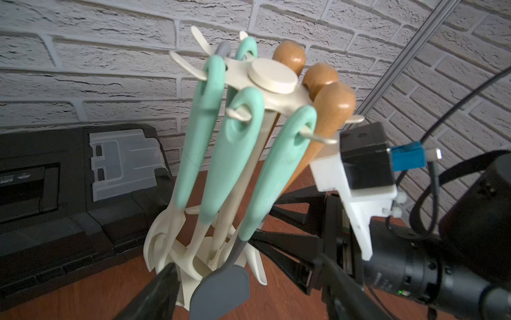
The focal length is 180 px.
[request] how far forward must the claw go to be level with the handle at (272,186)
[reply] Estimated 2.4 cm.
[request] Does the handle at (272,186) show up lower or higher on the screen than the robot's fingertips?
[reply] The handle at (272,186) is higher in the image.
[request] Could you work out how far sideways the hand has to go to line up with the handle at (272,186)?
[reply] Roughly 1.2 cm to the right.
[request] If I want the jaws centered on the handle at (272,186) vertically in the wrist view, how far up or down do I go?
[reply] 3.2 cm up in the wrist view.
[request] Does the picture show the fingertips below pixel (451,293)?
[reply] No.
